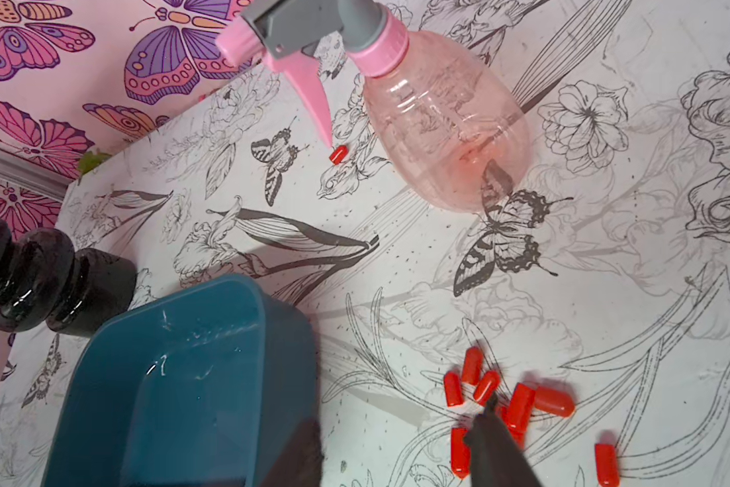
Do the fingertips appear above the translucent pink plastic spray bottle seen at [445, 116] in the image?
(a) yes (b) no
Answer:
(b)
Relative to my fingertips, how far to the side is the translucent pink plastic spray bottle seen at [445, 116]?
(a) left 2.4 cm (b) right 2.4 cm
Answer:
(b)
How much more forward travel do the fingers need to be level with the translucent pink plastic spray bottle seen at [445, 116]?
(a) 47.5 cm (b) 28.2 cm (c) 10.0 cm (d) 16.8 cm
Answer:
(d)
